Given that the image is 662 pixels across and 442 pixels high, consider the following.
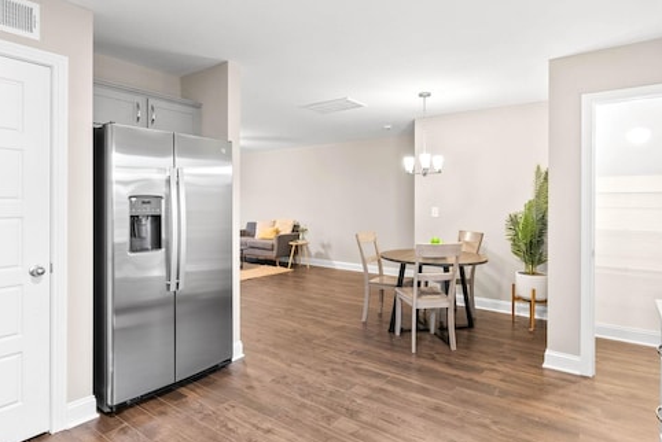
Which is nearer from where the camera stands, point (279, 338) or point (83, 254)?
point (83, 254)

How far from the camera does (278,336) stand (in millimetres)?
4163

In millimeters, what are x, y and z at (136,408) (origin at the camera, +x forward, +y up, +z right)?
(2827, -1225, -1273)

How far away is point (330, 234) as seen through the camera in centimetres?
827

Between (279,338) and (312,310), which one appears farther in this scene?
(312,310)

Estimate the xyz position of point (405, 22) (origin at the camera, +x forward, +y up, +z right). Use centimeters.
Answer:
(264, 134, 51)

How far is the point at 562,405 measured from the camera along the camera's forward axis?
9.00 ft

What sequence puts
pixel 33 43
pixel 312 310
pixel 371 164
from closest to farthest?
1. pixel 33 43
2. pixel 312 310
3. pixel 371 164

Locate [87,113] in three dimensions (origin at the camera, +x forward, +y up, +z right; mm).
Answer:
(2572, 681, -1520)

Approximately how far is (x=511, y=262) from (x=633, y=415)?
2.58 metres

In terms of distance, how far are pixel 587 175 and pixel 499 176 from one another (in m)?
1.97

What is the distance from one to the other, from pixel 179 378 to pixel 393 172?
517 cm

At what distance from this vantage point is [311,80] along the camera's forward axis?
395cm

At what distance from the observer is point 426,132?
18.7ft

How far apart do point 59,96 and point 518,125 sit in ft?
15.2

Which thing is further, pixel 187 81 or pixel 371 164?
pixel 371 164

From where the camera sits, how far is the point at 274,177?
9.28 meters

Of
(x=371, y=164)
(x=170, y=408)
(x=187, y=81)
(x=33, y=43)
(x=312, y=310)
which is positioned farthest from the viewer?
(x=371, y=164)

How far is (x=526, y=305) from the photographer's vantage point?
5.01m

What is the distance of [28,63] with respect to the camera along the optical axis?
7.54ft

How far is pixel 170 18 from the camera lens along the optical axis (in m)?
2.64

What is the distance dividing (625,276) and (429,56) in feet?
9.67

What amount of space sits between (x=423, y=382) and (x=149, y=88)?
3.40 metres
